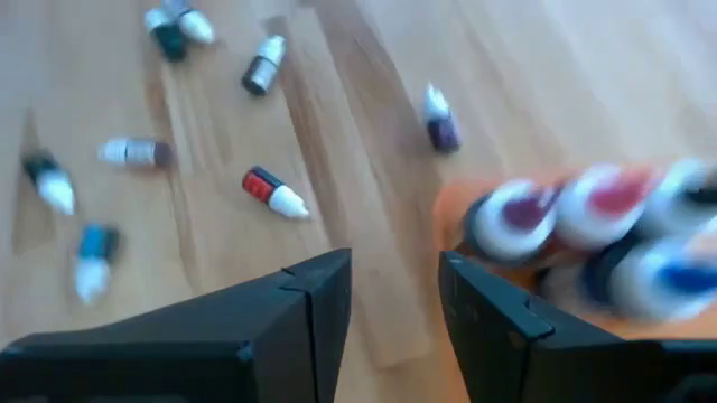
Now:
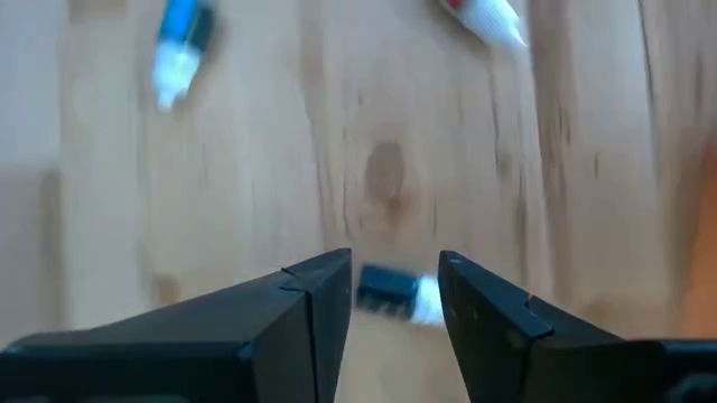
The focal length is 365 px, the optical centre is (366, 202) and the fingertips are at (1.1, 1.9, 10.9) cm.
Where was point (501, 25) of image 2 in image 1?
[291, 206]
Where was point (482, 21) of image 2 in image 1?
[280, 205]
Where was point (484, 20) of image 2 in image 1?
[281, 204]
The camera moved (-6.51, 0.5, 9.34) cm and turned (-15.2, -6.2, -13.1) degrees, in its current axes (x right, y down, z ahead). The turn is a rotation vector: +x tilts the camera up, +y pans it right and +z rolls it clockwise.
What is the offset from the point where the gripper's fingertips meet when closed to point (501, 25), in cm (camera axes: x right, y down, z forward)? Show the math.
Same point in image 1: (291, 206)
Lens distortion: small
Without the rotation = (291, 206) rotated by (15.2, 6.2, 13.1) degrees = (342, 95)
Parallax in x = 342 - 501 = -159 px
Pixels from centre = 342 - 366 = -24 px
Depth = (focal length × move right - pixels from centre × move ahead) / parallax = (365 × (-6.51) - (-24) × 9.34) / (-159) = (-2376.15 - (-224.16)) / (-159) = -2151.99 / (-159) = 13.5 cm
Right of the camera = (x - centre x) × depth / focal length = (501 - 366) × 13.5 / 365 = 5.0 cm
Down from the camera = (y - centre y) × depth / focal length = (25 - 202) × 13.5 / 365 = -6.5 cm
Offset = (right, down, depth) - fingertips = (5.0, -6.5, 13.5) - (1.1, 1.9, 10.9) = (3.9, -8.4, 2.6) cm
If I closed now, would that point be between the fingertips? no
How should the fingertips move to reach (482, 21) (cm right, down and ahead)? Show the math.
Same point in image 1: (280, 205)
Lens distortion: small
Without the rotation = (280, 205) rotated by (15.2, 6.2, 13.1) degrees = (331, 92)
Parallax in x = 331 - 482 = -151 px
Pixels from centre = 331 - 366 = -35 px
Depth = (focal length × move right - pixels from centre × move ahead) / parallax = (365 × (-6.51) - (-35) × 9.34) / (-151) = (-2376.15 - (-326.9)) / (-151) = -2049.25 / (-151) = 13.6 cm
Right of the camera = (x - centre x) × depth / focal length = (482 - 366) × 13.6 / 365 = 4.3 cm
Down from the camera = (y - centre y) × depth / focal length = (21 - 202) × 13.6 / 365 = -6.7 cm
Offset = (right, down, depth) - fingertips = (4.3, -6.7, 13.6) - (1.1, 1.9, 10.9) = (3.2, -8.6, 2.7) cm
If I closed now, would that point be between the fingertips? no
